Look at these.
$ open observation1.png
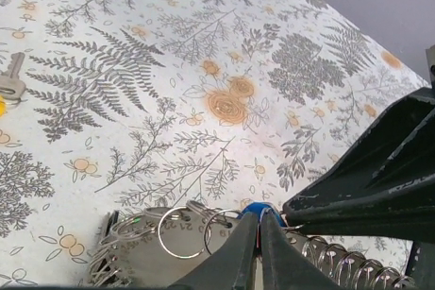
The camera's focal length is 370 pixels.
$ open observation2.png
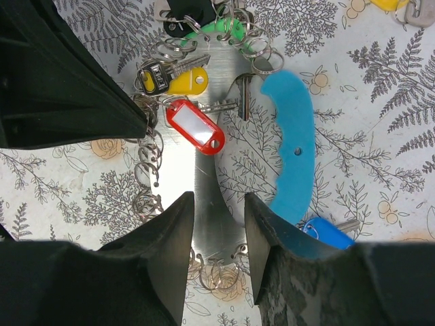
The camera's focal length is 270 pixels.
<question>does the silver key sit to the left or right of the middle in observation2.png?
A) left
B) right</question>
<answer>B</answer>
